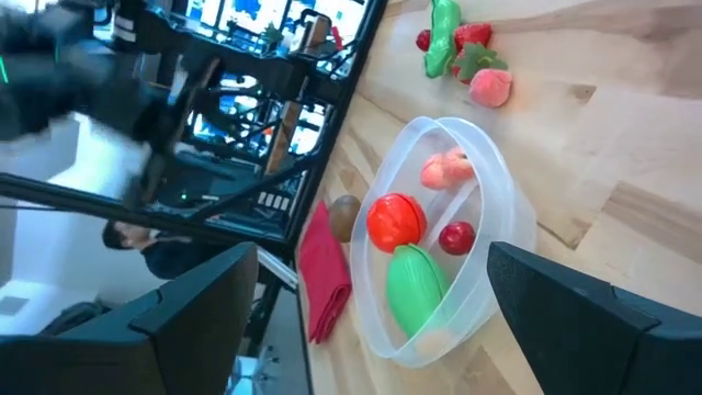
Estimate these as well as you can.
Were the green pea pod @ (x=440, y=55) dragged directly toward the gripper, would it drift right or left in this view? left
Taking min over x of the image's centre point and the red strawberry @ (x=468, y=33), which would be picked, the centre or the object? the centre
